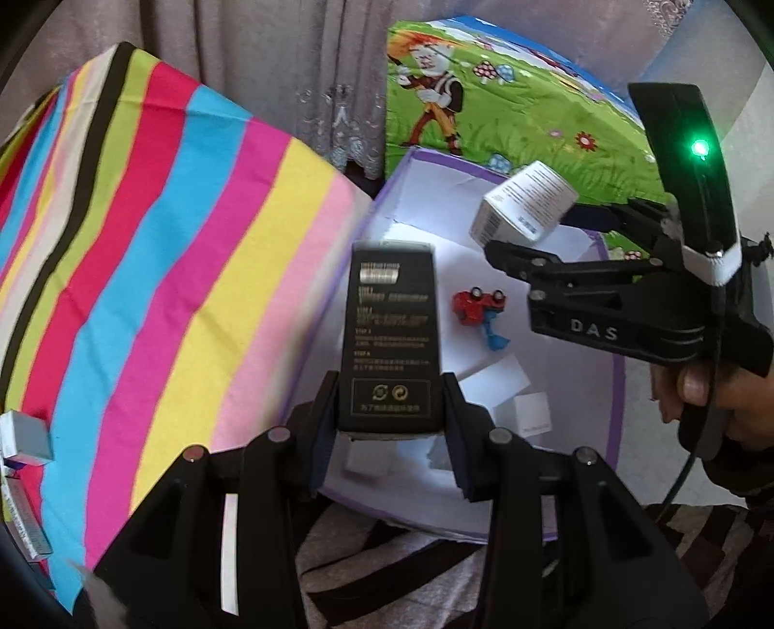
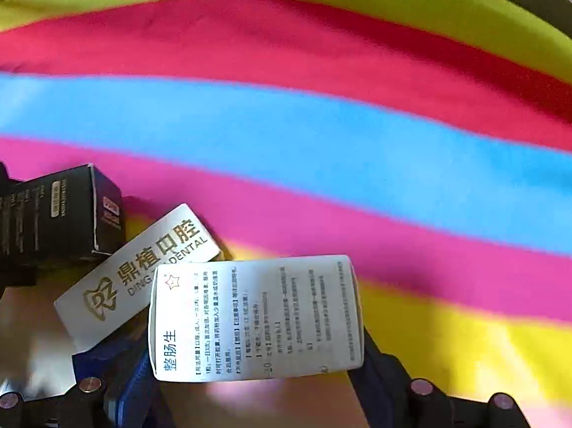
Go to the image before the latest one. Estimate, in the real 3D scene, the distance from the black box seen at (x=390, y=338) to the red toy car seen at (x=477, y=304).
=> 18.5 cm
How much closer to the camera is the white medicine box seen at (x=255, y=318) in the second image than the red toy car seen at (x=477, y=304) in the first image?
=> 17.9 cm
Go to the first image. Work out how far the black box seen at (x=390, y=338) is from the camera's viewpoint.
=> 11.0 cm
